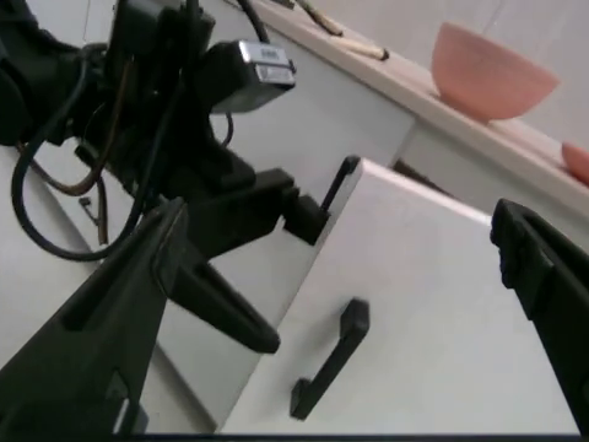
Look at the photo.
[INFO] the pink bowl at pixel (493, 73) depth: 38.3 centimetres
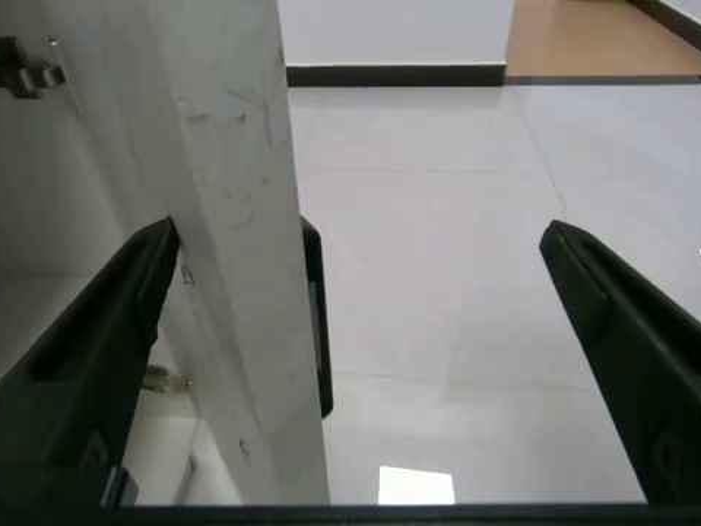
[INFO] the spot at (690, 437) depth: 7.8 centimetres
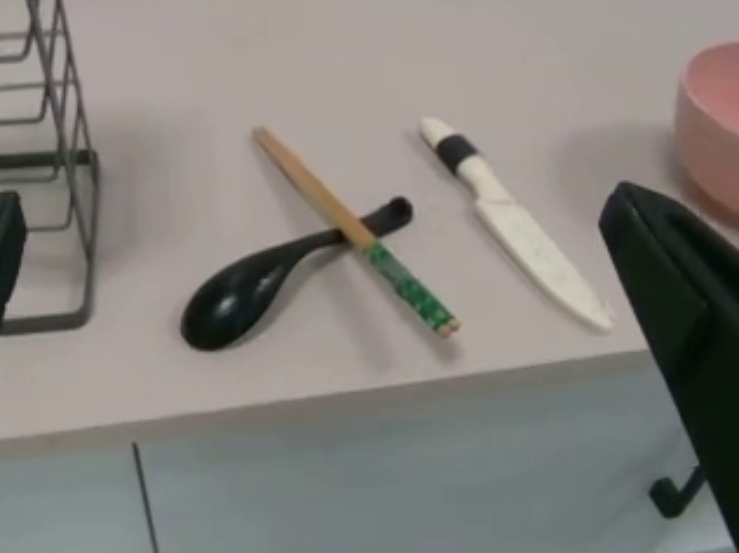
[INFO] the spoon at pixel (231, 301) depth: 38.2 centimetres
